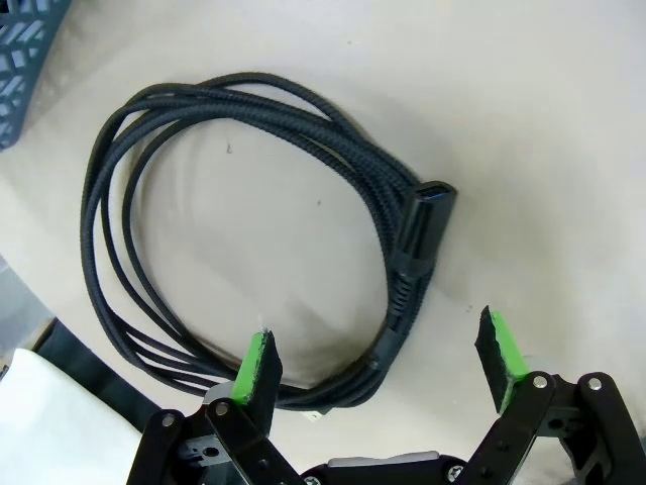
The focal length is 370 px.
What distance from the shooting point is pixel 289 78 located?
127 millimetres

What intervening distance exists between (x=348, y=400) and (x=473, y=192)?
0.116m

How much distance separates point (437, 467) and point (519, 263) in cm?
10.0

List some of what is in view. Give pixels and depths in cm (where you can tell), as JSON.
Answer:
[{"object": "chunky black plug", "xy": [419, 227], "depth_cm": 11.2}, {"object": "coiled thin black cable", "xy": [201, 212]}]

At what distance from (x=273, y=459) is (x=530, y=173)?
130mm

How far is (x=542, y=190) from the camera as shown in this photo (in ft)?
0.416

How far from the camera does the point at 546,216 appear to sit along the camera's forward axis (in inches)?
5.15

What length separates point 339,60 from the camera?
120 mm

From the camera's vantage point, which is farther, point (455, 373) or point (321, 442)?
point (321, 442)

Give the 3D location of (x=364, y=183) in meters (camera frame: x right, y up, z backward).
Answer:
(0.015, 0.025, -0.135)

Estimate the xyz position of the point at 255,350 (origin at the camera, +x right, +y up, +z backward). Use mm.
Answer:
(-25, -36, -124)

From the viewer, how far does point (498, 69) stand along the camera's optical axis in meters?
0.110

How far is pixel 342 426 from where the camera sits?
0.695 feet

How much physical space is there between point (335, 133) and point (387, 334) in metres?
0.085

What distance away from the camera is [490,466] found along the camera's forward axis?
0.064 m

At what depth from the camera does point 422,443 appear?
0.680 feet

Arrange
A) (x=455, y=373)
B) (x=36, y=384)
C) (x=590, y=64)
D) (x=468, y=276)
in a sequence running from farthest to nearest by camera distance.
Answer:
1. (x=36, y=384)
2. (x=455, y=373)
3. (x=468, y=276)
4. (x=590, y=64)

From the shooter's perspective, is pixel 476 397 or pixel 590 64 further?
pixel 476 397
